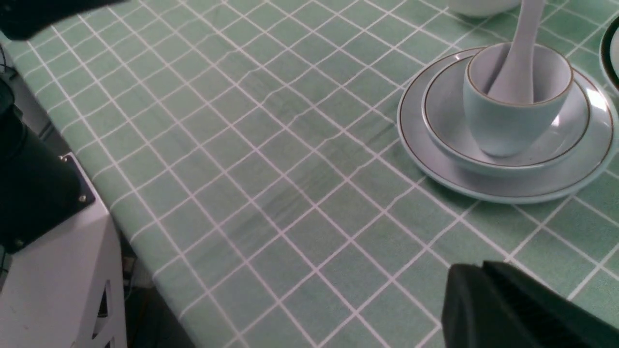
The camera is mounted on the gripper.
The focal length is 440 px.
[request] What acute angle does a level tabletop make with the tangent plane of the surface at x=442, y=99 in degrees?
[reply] 57
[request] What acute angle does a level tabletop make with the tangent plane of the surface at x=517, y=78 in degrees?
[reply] 50
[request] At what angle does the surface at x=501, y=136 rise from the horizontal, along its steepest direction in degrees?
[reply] 82
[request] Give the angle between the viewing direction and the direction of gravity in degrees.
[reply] 36
